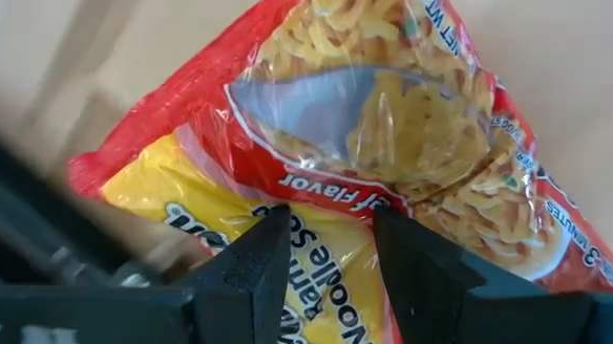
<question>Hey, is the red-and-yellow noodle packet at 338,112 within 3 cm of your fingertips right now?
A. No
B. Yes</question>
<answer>A</answer>
